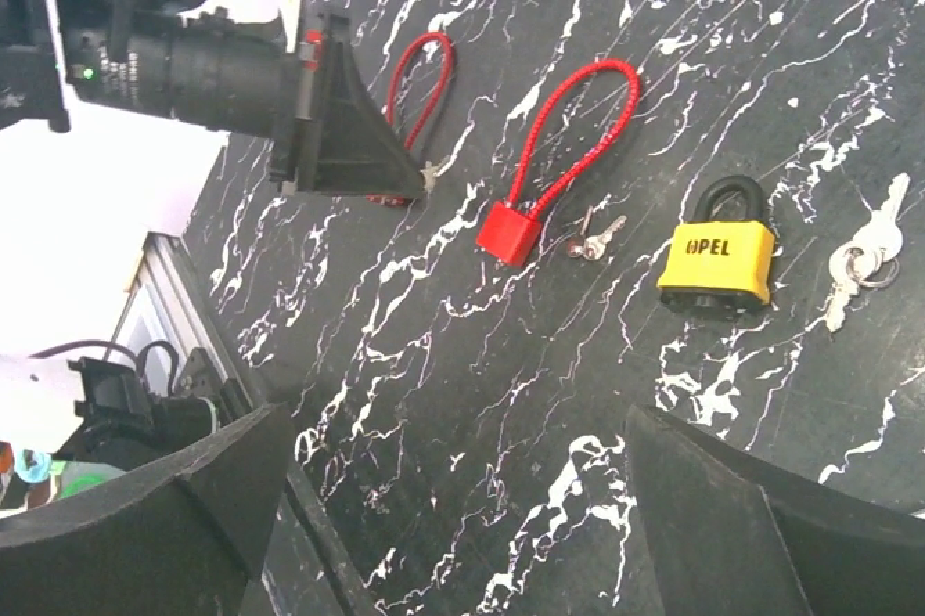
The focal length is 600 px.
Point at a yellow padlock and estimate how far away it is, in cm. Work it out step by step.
Pixel: (712, 283)
Edges: (672, 241), (773, 249)
Size in pixels = sqrt((773 - 672)^2 + (249 - 241)^2) = 101 px
True size ≈ 4.5 cm
Distance from the camera = focal length * true size / size in pixels = 600 * 4.5 / 101 = 26.7 cm
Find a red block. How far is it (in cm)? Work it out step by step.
Pixel: (507, 236)
Edges: (485, 223), (531, 247)
Size in pixels = sqrt((531 - 485)^2 + (247 - 223)^2) = 52 px
True size ≈ 3.5 cm
Distance from the camera = focal length * true size / size in pixels = 600 * 3.5 / 52 = 40.4 cm
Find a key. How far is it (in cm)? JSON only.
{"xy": [597, 242], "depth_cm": 35.5}
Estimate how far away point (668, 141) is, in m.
0.334
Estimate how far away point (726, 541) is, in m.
0.093
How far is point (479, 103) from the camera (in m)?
0.432
